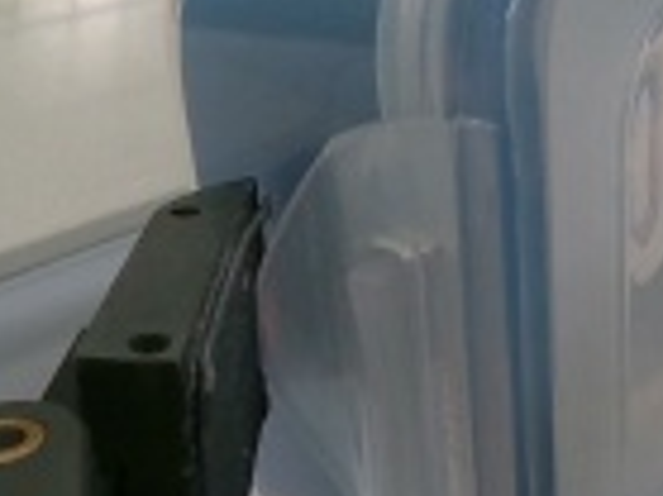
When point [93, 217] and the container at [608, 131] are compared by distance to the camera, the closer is the container at [608, 131].
